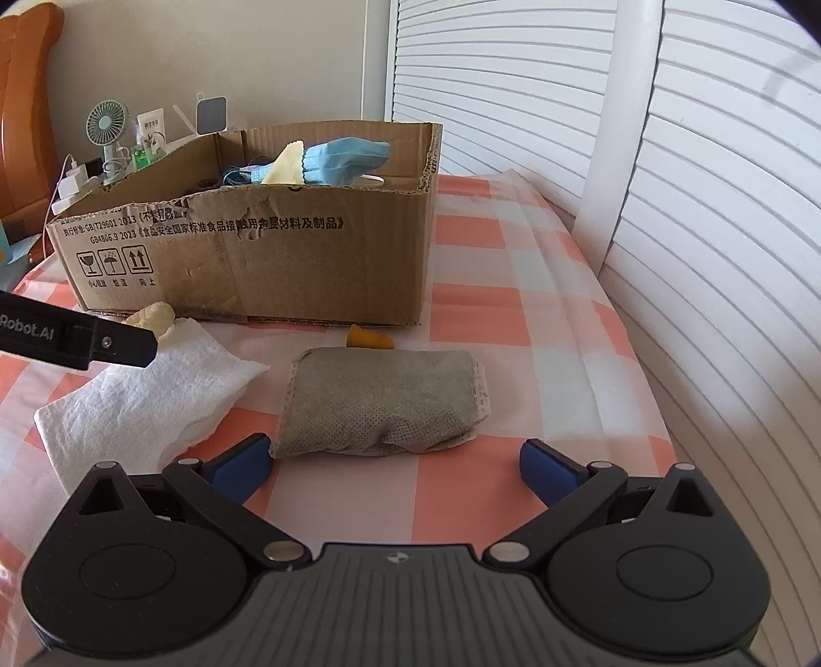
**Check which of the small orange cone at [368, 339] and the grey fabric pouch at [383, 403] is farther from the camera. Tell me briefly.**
Looks like the small orange cone.

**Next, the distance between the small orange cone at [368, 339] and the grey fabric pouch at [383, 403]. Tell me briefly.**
It's about 4.6 centimeters.

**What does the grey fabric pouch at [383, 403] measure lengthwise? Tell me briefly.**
Looks like 8.7 centimeters.

